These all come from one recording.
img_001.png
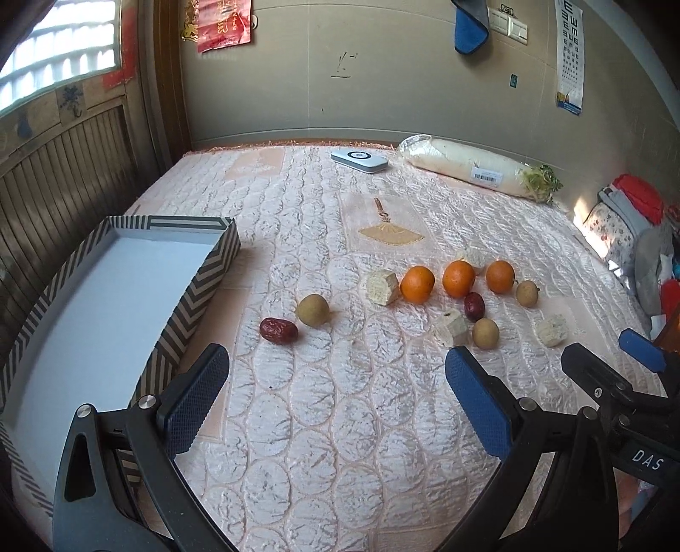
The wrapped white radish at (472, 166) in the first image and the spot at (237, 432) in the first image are 485 mm apart.
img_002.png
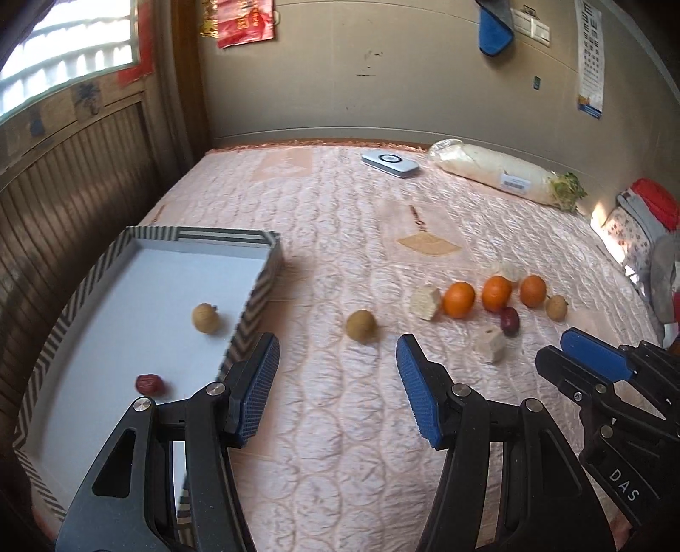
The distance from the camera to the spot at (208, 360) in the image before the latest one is 91 mm.
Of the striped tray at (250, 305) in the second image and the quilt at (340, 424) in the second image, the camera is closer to the quilt.
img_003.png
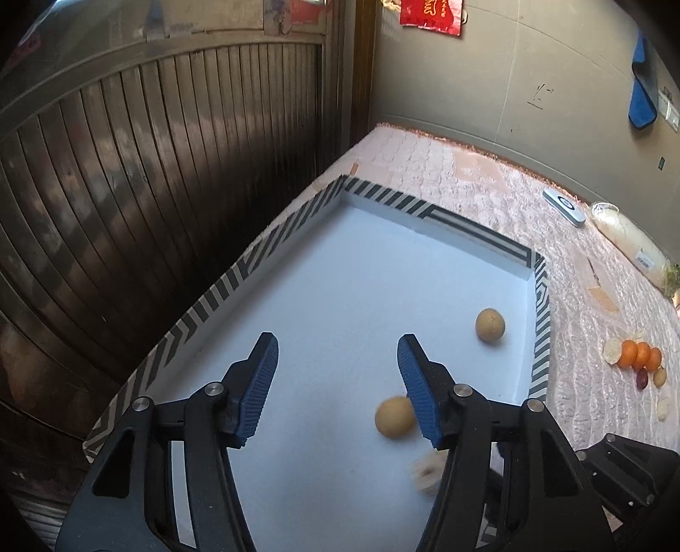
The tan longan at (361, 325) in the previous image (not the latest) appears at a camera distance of 190 mm.
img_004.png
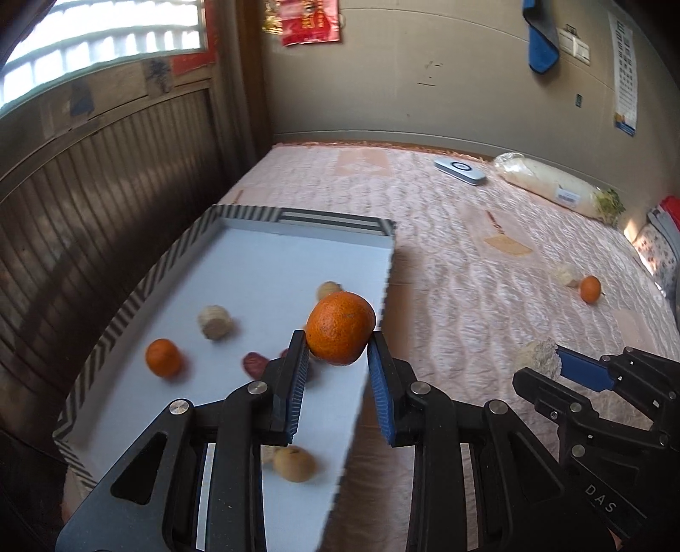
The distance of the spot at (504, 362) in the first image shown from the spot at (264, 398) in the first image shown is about 191 mm.
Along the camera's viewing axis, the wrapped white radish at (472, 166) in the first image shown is 382 mm out.
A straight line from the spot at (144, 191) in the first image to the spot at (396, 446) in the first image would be 730 mm long.
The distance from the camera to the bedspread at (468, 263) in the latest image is 261 mm.
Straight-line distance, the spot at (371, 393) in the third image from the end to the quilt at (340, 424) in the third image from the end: 32 mm.
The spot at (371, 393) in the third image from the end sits 172 mm from the camera.
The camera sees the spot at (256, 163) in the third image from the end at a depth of 449 mm.
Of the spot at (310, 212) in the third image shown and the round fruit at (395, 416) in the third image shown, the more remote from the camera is the spot at (310, 212) in the third image shown.
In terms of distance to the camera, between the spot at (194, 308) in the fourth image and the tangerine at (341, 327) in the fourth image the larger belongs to the spot at (194, 308) in the fourth image.
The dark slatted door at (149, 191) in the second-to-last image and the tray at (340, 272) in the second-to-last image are 215 mm apart.
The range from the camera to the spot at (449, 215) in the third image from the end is 330 mm.
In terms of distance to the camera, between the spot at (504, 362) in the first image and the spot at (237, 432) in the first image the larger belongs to the spot at (504, 362) in the first image.
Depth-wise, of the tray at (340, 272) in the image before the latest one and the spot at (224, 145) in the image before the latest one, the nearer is the tray at (340, 272) in the image before the latest one.
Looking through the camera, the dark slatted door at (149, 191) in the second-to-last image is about 210 mm away.
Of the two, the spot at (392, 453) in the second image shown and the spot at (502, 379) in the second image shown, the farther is the spot at (502, 379) in the second image shown.
